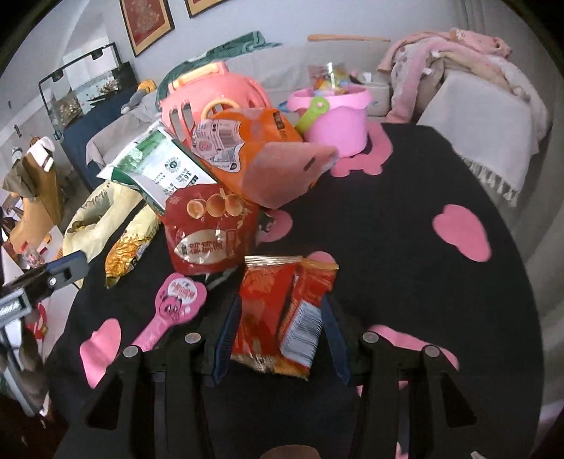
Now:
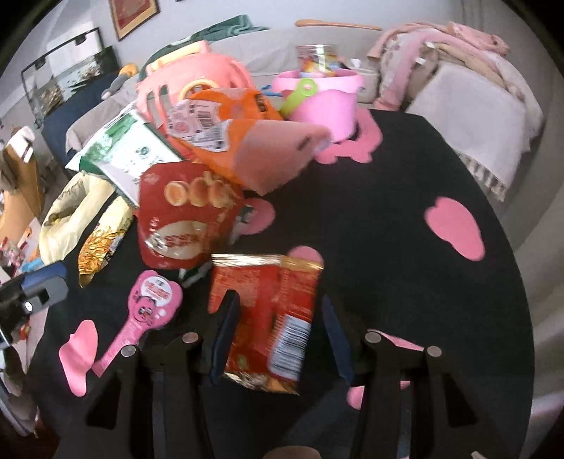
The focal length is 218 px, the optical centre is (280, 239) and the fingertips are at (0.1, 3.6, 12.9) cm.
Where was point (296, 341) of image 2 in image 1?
[310, 331]
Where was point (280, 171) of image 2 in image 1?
[287, 190]
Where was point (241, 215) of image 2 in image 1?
[262, 225]
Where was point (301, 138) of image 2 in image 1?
[307, 159]
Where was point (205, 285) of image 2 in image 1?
[234, 283]
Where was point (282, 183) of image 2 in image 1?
[290, 199]
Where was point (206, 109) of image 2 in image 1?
[227, 127]
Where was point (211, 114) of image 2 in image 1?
[232, 132]
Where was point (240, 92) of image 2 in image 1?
[258, 112]
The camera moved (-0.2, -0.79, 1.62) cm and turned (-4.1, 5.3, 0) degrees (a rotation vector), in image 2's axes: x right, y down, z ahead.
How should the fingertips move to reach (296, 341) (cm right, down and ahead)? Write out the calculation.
Same point in image 1: (310, 331)
Lens distortion: small
With the camera's turn undone = (310, 331) rotated by (4.1, -5.3, 0) degrees = (289, 312)
Disparity in y = 312 - 341 = -29 px
Pixels from centre = 312 - 239 = 73 px
Depth = (focal length * move down - pixels from centre * move ahead) / disparity = (218 * (-0.79) - 73 * 1.62) / (-29) = (-172.22 - 118.26) / (-29) = -290.48 / (-29) = 10.0 cm
Right of the camera ~ 0.8 cm
Down from the camera ~ 5.1 cm
Offset = (right, down, depth) - fingertips = (0.8, 5.1, 10.0) - (0.1, 3.6, 12.9) = (0.7, 1.5, -2.9) cm
Is that point where the fingertips would close? maybe
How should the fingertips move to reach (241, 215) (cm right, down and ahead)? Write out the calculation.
Same point in image 1: (262, 225)
Lens distortion: small
With the camera's turn undone = (262, 225) rotated by (4.1, -5.3, 0) degrees = (241, 209)
Disparity in y = 209 - 215 = -6 px, too small to triangulate
Depth ~ 16.9 cm
Right of the camera = (x - centre x) * depth / focal length = (241 - 280) * 16.9 / 218 = -3.0 cm
Down from the camera = (y - centre y) * depth / focal length = (215 - 239) * 16.9 / 218 = -1.9 cm
Offset = (right, down, depth) - fingertips = (-3.0, -1.9, 16.9) - (0.1, 3.6, 12.9) = (-3.1, -5.5, 4.0) cm
Is that point where the fingertips would close? no
